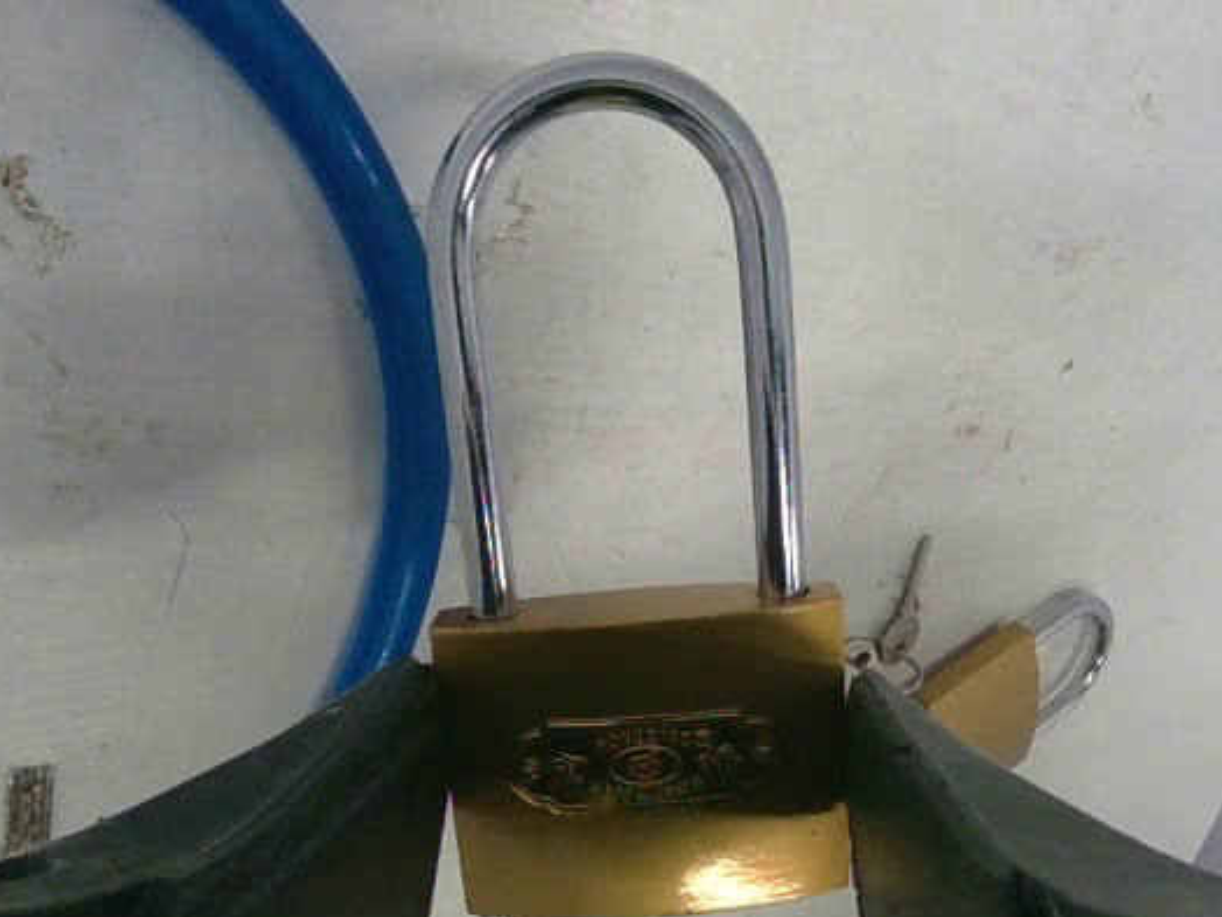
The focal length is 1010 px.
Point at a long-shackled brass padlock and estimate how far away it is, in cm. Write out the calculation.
Location: (642, 705)
Edge pixels: (457, 490), (800, 483)
Span in pixels = √((800 - 457)² + (490 - 483)²) = 343 px
Actual span ≈ 4.7 cm
Depth = focal length · actual span / span in pixels = 1010 · 4.7 / 343 = 13.8 cm
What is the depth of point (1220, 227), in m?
0.321
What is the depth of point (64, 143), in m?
0.145
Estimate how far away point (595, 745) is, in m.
0.138
